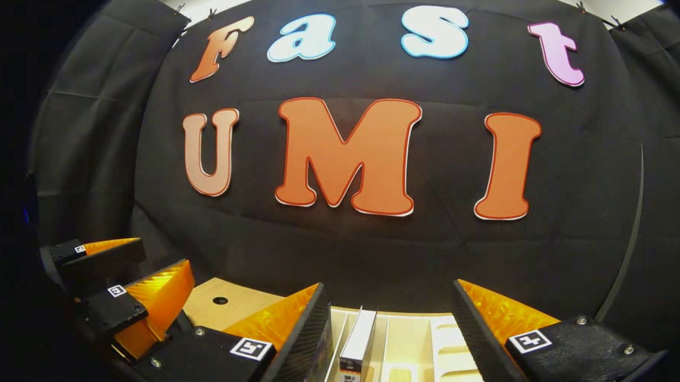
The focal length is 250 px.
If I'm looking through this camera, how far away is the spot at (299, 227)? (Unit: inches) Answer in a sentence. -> The spot at (299, 227) is at a depth of 25.0 in.
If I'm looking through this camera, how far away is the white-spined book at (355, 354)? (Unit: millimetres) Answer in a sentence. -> From the lens, the white-spined book at (355, 354) is about 242 mm away.
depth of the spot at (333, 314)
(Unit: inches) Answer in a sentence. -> The distance from the camera to the spot at (333, 314) is 16.5 in.
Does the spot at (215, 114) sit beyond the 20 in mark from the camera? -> Yes.
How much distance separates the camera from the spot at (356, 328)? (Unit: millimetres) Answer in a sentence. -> The spot at (356, 328) sits 310 mm from the camera.
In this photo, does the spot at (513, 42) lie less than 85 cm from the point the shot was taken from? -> Yes.
